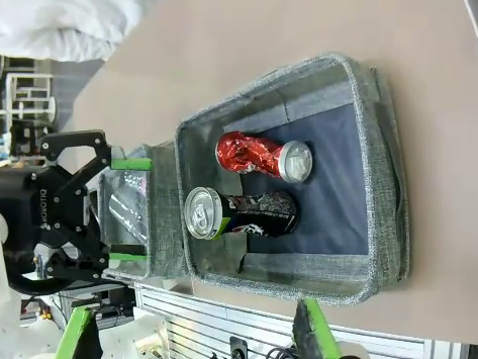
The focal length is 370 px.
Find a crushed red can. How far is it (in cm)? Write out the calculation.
Location: (243, 154)
Opposite edges: (261, 172), (267, 139)
Size in pixels = √((267 - 261)² + (172 - 139)²) = 34 px
Real size ≈ 4.1 cm
Distance = focal length × real size / size in pixels = 370 × 4.1 / 34 = 44.6 cm
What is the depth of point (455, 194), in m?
0.269
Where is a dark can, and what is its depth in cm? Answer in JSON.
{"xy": [213, 214], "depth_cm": 37.2}
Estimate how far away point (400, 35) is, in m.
0.291
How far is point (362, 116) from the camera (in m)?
0.269
